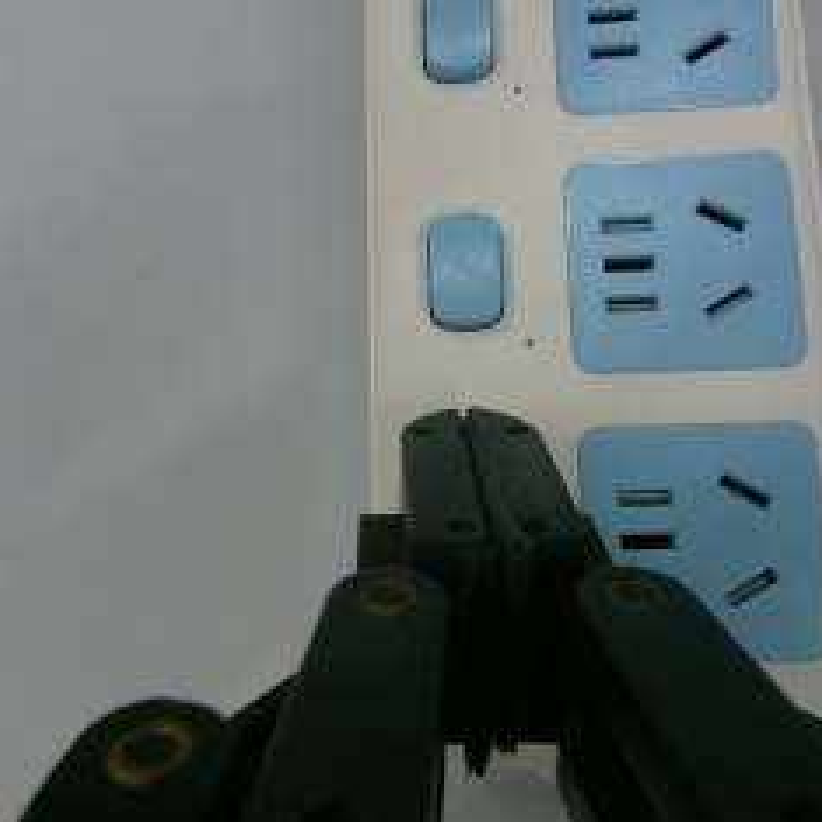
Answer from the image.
To keep the strip in the shot while discarding one half, left or right, which half goes?
left
If paper is unrolled rightward across the image from beyond both, which of the blue switches or the strip vanishes under it first?
the blue switches
